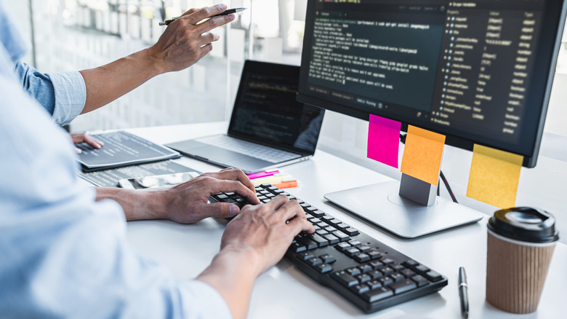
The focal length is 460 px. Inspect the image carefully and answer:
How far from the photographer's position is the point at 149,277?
16.1 inches

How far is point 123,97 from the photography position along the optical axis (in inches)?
126

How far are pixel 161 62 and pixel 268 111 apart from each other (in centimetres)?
34

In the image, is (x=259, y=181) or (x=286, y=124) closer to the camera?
(x=259, y=181)

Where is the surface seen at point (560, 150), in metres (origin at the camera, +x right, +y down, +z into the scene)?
(0.52, -0.02, 0.86)

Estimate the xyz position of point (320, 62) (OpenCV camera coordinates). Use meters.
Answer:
(0.08, -0.21, 1.00)

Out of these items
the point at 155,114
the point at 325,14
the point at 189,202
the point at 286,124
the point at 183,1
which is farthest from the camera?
the point at 155,114

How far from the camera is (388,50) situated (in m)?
0.84

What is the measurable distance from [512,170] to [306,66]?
0.52 m

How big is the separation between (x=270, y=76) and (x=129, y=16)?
2.05 metres

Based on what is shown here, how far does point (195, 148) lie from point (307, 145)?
310mm

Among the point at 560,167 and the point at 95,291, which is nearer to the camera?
the point at 95,291

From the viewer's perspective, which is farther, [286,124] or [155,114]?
[155,114]

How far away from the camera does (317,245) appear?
678 mm

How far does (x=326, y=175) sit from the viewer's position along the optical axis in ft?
3.62

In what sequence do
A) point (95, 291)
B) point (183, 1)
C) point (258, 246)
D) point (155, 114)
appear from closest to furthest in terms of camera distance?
point (95, 291) → point (258, 246) → point (183, 1) → point (155, 114)

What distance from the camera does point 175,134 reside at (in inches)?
57.3

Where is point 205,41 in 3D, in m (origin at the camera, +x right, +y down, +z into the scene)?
(-0.19, -0.29, 1.13)

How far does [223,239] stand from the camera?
65 centimetres

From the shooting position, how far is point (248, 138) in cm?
137

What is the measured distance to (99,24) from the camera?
3195mm

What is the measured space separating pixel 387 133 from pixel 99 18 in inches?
115

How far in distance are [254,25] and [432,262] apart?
136cm
